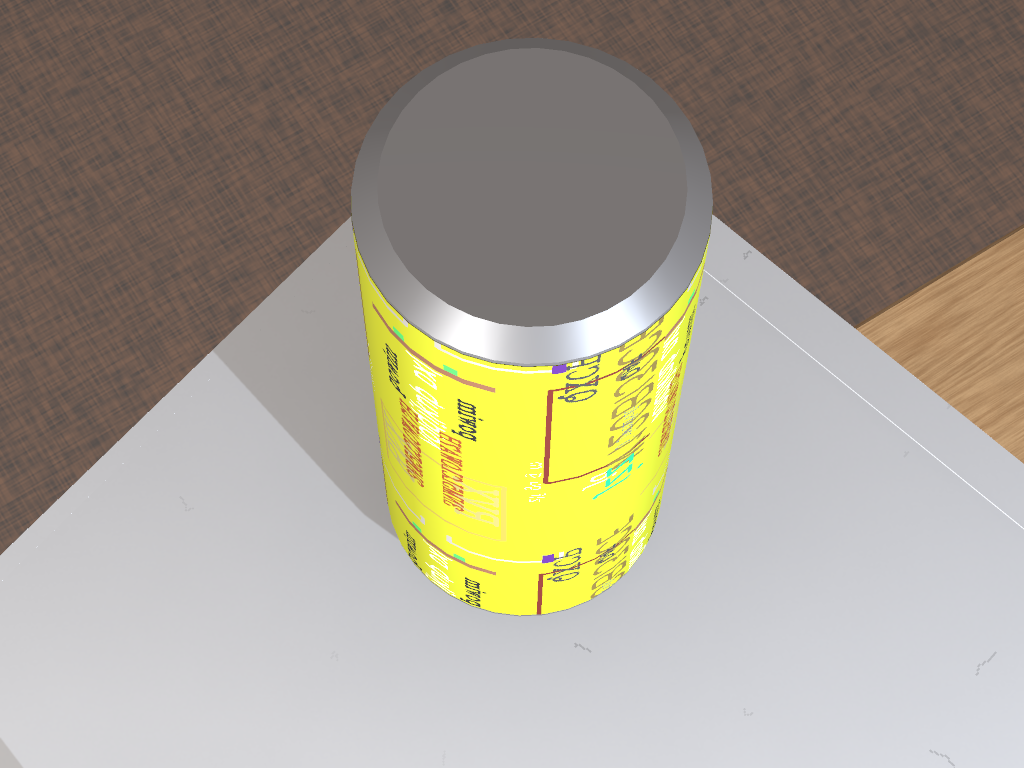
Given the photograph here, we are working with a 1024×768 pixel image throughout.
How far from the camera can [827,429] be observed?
1.615 ft

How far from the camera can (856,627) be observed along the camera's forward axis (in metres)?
0.477

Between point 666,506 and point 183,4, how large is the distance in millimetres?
1398

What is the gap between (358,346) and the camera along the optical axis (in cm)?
49.8

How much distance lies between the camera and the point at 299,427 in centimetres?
49.2

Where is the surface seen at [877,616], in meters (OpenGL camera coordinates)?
(0.070, -0.044, -0.478)

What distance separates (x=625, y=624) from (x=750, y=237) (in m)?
1.297

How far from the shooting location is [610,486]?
0.417 m

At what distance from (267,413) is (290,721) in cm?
6.2

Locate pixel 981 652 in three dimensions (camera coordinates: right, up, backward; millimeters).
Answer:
(89, -51, -476)

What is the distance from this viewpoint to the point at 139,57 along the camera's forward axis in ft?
5.934

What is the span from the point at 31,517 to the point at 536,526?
4.257ft

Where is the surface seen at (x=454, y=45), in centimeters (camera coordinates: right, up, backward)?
(-4.2, 24.5, -181.4)

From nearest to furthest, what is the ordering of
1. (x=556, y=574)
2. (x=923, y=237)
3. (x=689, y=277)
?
(x=689, y=277) → (x=556, y=574) → (x=923, y=237)

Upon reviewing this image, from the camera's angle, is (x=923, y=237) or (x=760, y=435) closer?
(x=760, y=435)

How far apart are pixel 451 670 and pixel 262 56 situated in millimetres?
1377

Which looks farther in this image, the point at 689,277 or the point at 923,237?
the point at 923,237

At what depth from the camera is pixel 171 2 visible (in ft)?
5.990

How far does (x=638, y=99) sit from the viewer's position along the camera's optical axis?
36.8 cm

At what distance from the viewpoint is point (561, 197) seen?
0.362 metres

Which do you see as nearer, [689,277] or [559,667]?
[689,277]

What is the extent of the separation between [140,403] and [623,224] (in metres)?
1.376

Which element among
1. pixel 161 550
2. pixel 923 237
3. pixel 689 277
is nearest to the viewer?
pixel 689 277
